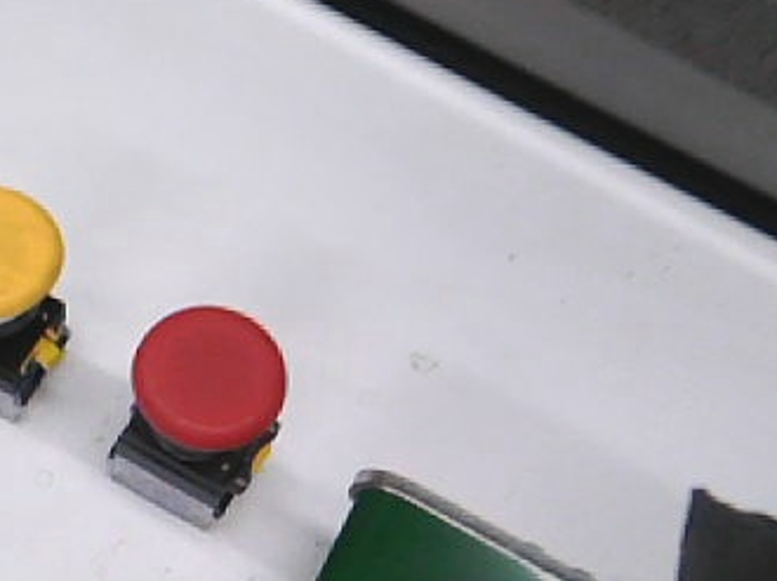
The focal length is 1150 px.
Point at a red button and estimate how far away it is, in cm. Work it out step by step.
Pixel: (208, 368)
Edge pixels: (133, 378), (286, 378)
Apparent size = 286 - 133 = 153 px
True size: about 3.7 cm
Distance from the camera = focal length * true size / apparent size = 1150 * 3.7 / 153 = 27.8 cm
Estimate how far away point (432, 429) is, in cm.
36.3
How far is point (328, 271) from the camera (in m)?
0.383
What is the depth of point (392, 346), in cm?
37.4
